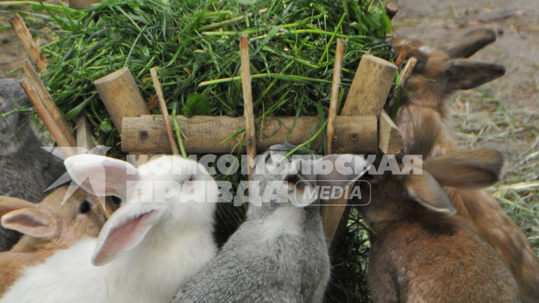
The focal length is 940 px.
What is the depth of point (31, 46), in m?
4.27
